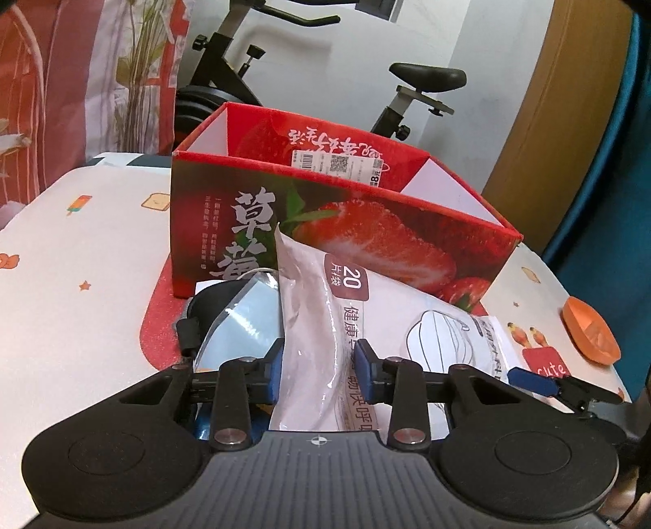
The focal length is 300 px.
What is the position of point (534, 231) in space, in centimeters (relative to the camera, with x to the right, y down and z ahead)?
(67.0, -13.1, 76.5)

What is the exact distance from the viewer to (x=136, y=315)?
217 mm

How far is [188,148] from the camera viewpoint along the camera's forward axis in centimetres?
19.5

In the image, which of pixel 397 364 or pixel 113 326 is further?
pixel 113 326

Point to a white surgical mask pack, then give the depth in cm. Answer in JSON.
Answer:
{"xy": [326, 326], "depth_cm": 15.2}

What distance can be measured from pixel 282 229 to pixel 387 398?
0.145 m

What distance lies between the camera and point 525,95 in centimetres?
56.2

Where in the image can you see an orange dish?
[590,330]

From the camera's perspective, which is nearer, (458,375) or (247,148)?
(458,375)

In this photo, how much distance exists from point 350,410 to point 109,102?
0.614 meters

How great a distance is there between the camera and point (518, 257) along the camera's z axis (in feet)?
1.830

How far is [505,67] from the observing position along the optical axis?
633 millimetres

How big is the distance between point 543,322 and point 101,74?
33.06 inches

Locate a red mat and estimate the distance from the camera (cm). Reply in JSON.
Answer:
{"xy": [157, 313], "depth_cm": 22.6}

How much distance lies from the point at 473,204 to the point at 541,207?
2.065 ft

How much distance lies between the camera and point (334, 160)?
40.6cm

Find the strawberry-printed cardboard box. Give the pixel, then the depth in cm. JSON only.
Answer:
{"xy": [261, 212], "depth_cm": 20.3}

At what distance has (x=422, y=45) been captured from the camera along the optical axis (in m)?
0.914

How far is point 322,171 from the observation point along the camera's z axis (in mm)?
414

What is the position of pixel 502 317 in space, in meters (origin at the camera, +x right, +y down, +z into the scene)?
(0.252, 0.060, 0.362)

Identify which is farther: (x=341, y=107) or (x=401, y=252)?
(x=341, y=107)

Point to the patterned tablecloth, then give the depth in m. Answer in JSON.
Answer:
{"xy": [81, 252], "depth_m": 0.244}
